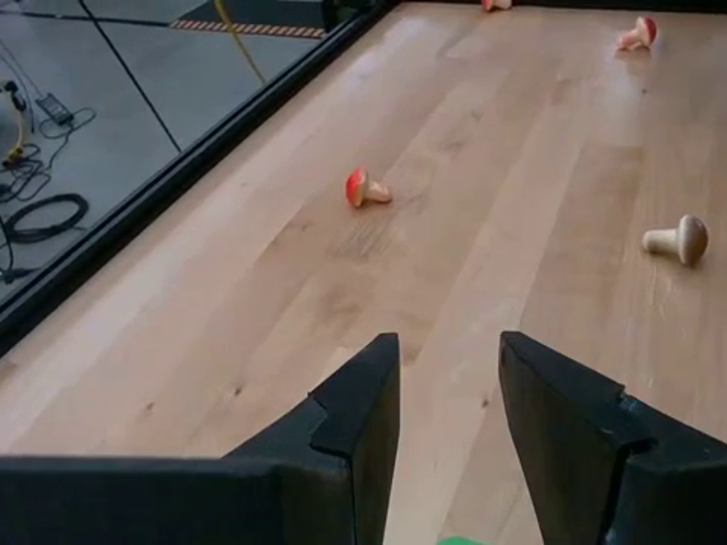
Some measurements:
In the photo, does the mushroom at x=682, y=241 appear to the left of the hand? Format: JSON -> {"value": false}
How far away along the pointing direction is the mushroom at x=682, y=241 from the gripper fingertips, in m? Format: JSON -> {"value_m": 0.187}
